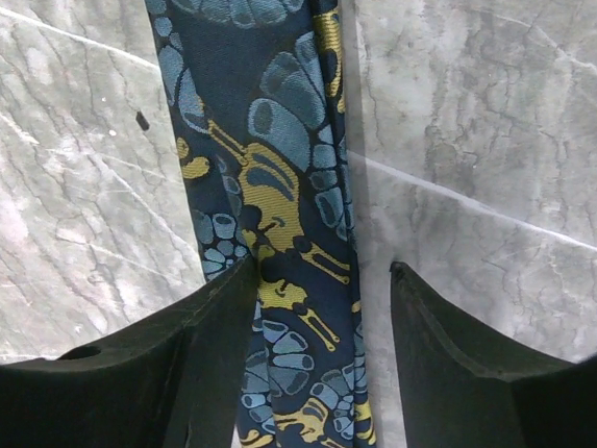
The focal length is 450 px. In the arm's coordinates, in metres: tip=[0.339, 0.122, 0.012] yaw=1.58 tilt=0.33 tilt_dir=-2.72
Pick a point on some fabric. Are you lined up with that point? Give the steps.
Fabric: pixel (245, 21)
Where the gripper would land: (320, 273)
Gap right in the picture: about -0.015 m
Gap up in the picture: about 0.078 m
Picture right, in the arm's axes = (cos(yaw), sin(yaw)) = (cos(1.58), sin(1.58)) = (-0.009, 1.000)
Picture up, in the arm's axes = (-sin(yaw), cos(yaw)) = (-1.000, -0.009)
Move = gap right * picture right + gap up * picture up = -0.015 * (-0.009, 1.000) + 0.078 * (-1.000, -0.009) = (-0.078, -0.016) m
Target = tip + move = (0.339, 0.122) + (-0.078, -0.016) = (0.261, 0.106) m
Length of the move = sqrt((-0.078)^2 + (-0.016)^2) = 0.080 m
Lined up (within 0.02 m)? 0.080 >= 0.02, so no
